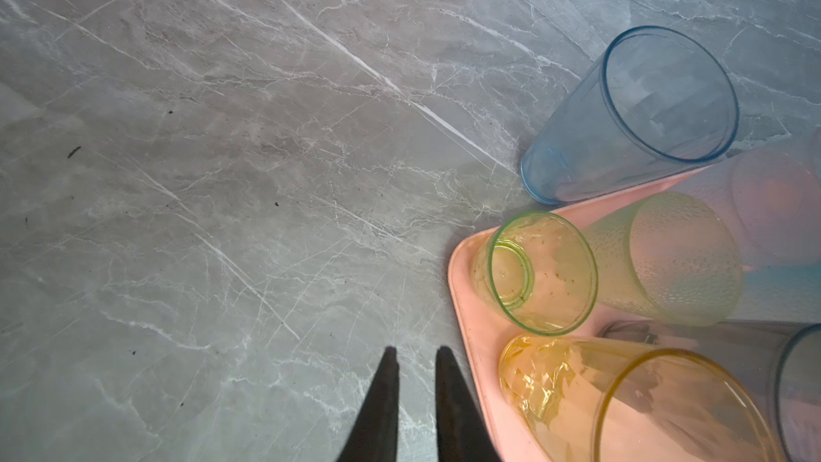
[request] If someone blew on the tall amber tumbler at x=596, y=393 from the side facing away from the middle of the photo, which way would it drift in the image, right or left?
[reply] Left
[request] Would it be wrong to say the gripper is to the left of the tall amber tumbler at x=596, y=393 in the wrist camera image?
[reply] No
